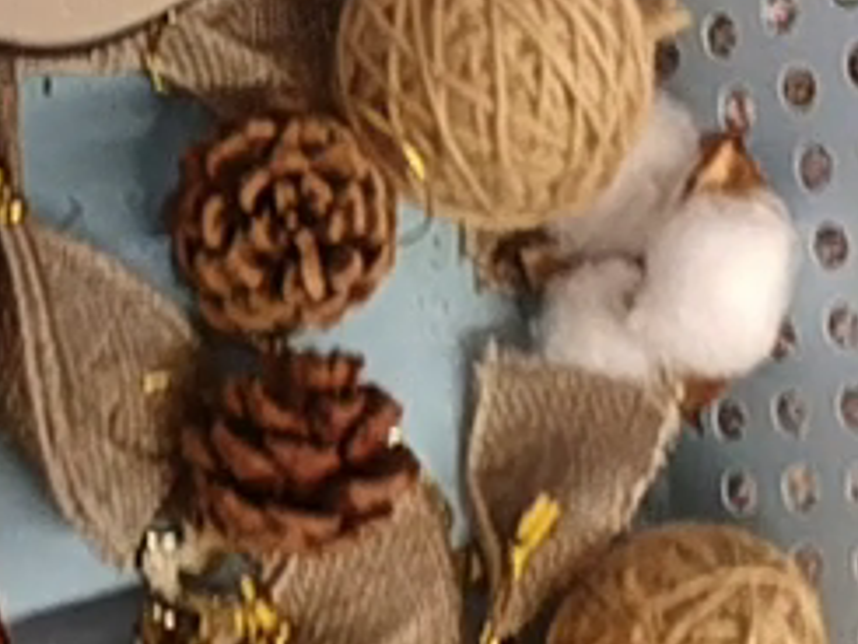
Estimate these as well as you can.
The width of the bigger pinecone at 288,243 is 3 cm.
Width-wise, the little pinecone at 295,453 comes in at 3 cm.
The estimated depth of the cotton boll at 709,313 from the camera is 19 cm.
